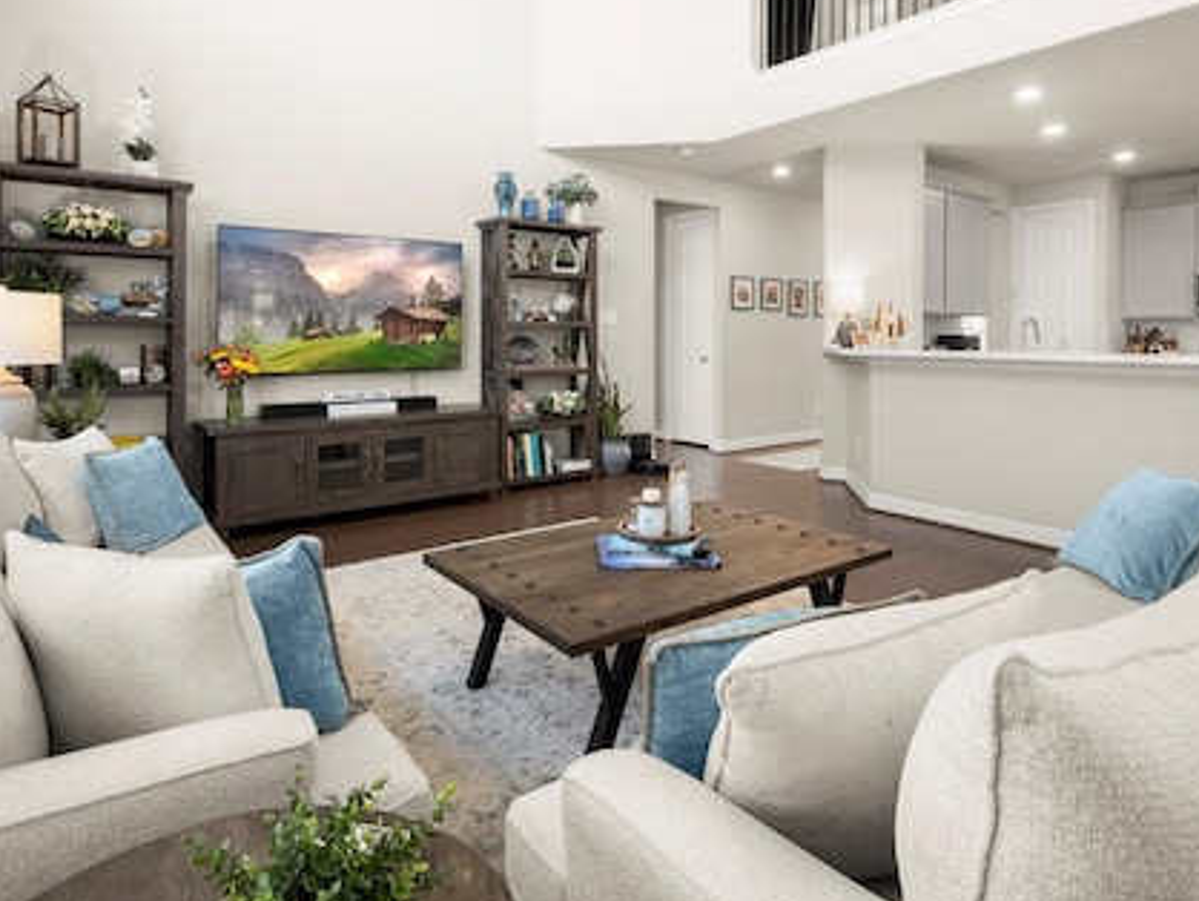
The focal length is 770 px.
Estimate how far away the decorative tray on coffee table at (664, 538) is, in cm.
250.9
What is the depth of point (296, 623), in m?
1.376
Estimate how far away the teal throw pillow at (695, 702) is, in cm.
103.8
